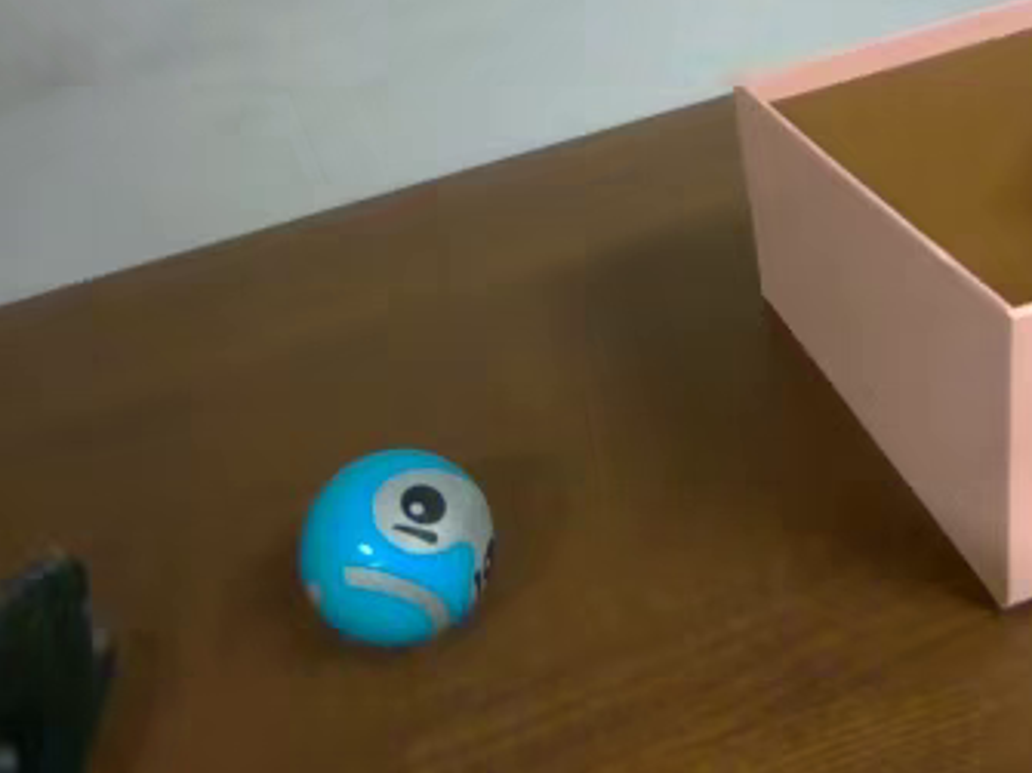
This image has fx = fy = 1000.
Q1. Determine whether the blue ball is wider than 8 centimetres. Return a boolean.
A1. false

Q2. What distance is the blue ball from the camera at? Tell me briefly.
A2. Depth: 28.5 centimetres.

